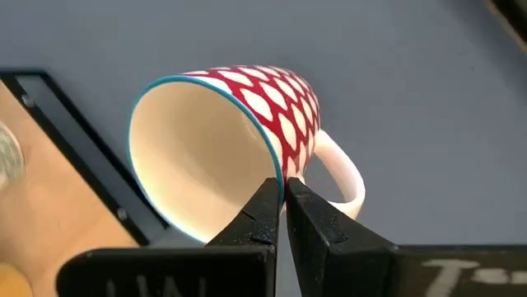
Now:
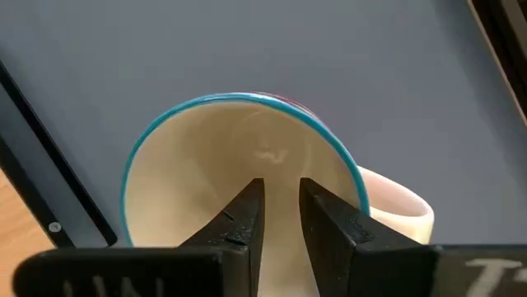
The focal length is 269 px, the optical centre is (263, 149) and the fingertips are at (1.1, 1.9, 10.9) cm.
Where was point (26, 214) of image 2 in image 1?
[97, 204]
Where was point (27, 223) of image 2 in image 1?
[100, 212]
